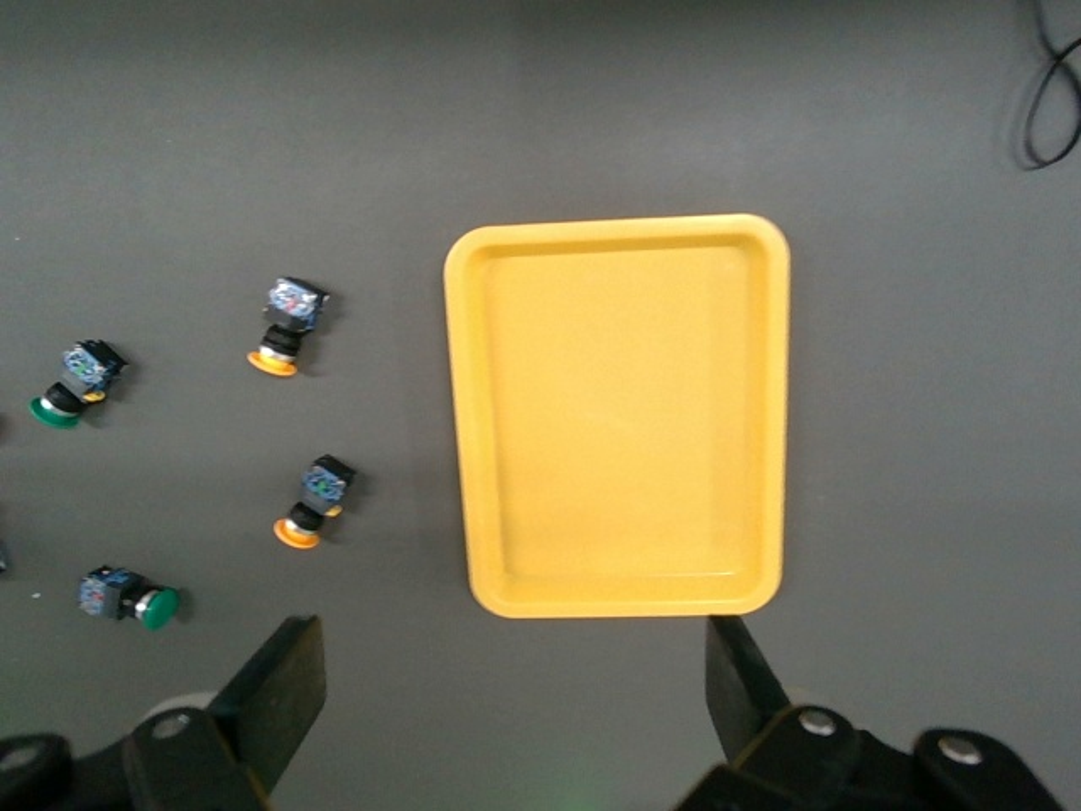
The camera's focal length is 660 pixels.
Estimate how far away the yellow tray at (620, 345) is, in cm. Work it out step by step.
Physical size ~ 33.1 cm
Edges: (615, 222), (628, 615)
Apparent size = sqrt((628 - 615)**2 + (615 - 222)**2) = 393 px
Depth = focal length * physical size / apparent size = 660 * 33.1 / 393 = 55.6 cm
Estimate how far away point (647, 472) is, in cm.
56.6
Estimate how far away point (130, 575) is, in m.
0.622
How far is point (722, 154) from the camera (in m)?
0.509
